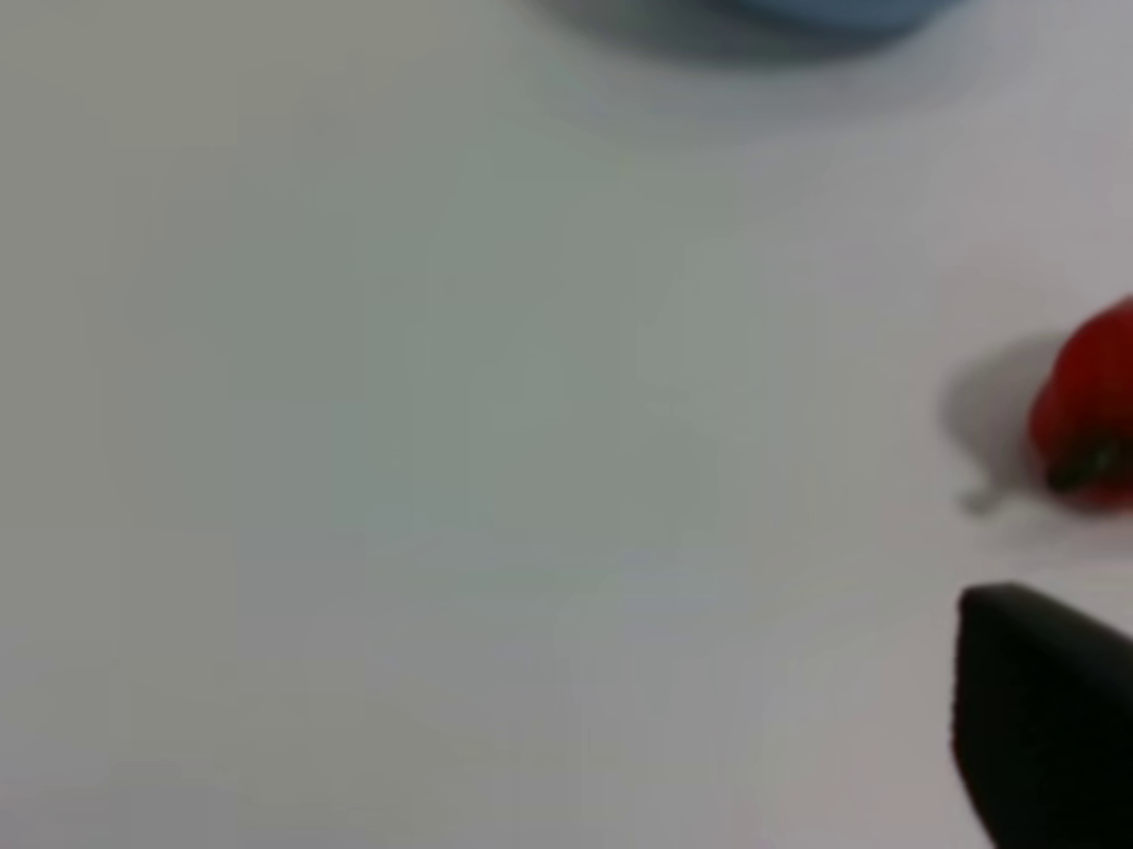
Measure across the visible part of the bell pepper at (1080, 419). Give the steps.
Physical span ≈ 6.0 cm
Endpoints: (1080, 326), (1080, 502)
Span in pixels = 502 - 326 = 176 px
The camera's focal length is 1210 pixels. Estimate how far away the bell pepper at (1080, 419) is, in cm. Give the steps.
Distance from the camera = focal length · physical span / span in pixels = 1210 · 6.0 / 176 = 41.2 cm
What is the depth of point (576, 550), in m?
0.397
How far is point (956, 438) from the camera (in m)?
0.427
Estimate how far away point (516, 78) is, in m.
0.558
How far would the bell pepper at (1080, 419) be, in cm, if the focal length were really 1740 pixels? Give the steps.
Distance from the camera = focal length · physical span / span in pixels = 1740 · 6.0 / 176 = 59.3 cm
